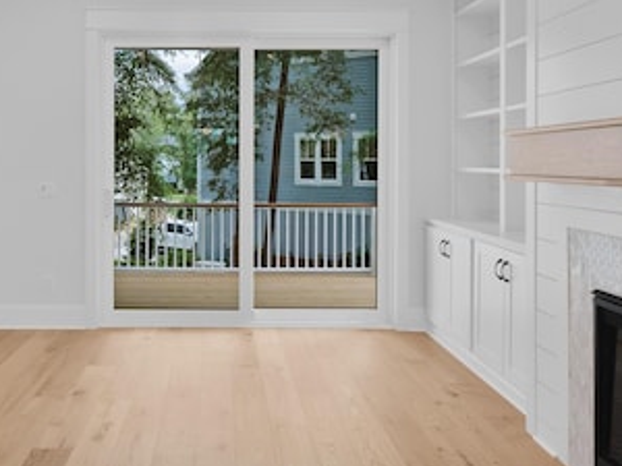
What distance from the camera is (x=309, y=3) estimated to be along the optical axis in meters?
5.03

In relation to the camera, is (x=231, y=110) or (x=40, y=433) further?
(x=231, y=110)

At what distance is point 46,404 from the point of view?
11.5 ft

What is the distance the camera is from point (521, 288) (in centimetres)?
376

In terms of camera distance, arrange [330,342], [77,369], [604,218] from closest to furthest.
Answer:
1. [604,218]
2. [77,369]
3. [330,342]

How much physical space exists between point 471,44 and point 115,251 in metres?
3.00

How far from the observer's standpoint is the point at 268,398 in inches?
148

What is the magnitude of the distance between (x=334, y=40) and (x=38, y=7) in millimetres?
2195

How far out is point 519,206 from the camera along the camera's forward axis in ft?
14.5

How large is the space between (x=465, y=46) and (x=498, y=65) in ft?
0.94

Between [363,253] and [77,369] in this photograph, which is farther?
[363,253]

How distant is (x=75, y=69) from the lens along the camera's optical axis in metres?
4.81

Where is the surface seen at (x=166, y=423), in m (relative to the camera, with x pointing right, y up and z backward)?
(-0.69, -0.89, -3.36)

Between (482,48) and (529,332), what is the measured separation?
2.43m

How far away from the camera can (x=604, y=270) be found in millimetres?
2803

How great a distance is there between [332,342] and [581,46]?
270cm

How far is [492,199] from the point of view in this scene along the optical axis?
17.0 ft

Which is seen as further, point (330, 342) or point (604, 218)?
point (330, 342)

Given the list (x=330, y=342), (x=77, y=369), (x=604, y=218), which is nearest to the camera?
(x=604, y=218)

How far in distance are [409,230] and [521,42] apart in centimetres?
170

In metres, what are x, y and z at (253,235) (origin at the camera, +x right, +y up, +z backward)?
(-0.44, -0.01, -5.30)

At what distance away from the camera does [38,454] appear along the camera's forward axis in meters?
2.94

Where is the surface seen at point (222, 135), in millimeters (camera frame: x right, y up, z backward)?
(-664, 730, -5164)
